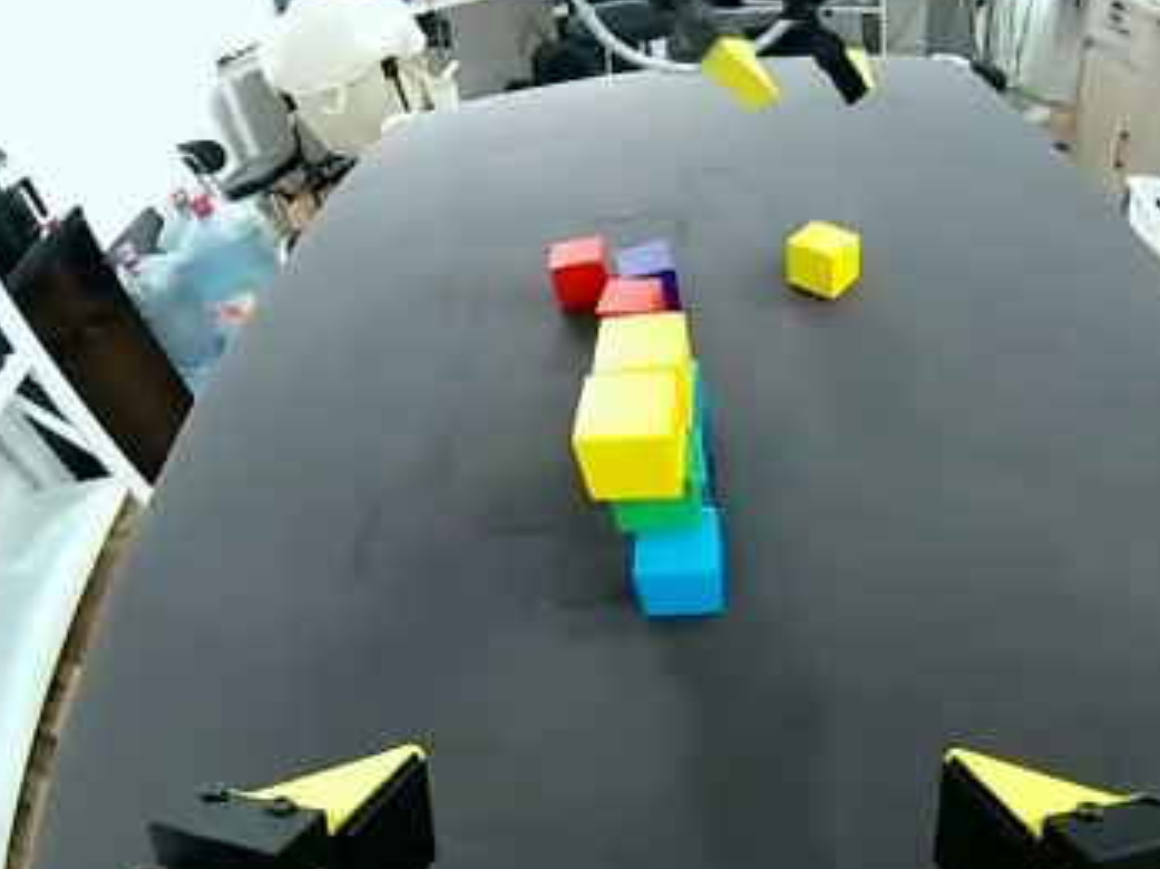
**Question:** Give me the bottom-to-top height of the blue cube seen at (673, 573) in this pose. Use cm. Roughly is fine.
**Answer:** 3 cm.

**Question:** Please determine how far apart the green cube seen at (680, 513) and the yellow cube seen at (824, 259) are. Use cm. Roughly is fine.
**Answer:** 20 cm.

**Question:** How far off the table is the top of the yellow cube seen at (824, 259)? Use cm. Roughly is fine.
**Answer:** 3 cm.

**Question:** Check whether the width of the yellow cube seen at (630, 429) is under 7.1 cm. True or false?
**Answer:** True.

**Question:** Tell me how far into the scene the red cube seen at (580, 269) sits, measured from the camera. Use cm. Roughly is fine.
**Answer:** 38 cm.

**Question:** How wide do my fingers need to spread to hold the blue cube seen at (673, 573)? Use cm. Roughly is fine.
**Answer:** 3 cm.

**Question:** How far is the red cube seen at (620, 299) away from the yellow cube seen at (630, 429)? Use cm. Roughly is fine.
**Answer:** 17 cm.

